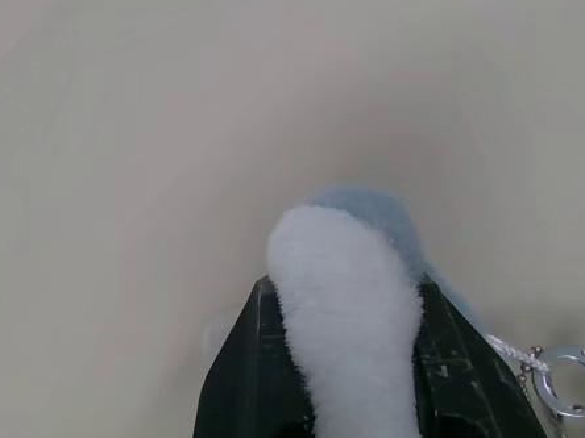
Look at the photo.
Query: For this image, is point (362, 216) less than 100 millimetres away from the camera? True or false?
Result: true
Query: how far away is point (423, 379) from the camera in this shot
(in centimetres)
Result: 6.6 centimetres
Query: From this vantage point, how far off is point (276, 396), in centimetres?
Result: 6.3 centimetres
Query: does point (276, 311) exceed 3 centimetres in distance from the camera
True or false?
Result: true
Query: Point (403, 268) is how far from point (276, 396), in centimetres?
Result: 2.7 centimetres
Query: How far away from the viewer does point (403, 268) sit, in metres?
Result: 0.078 metres
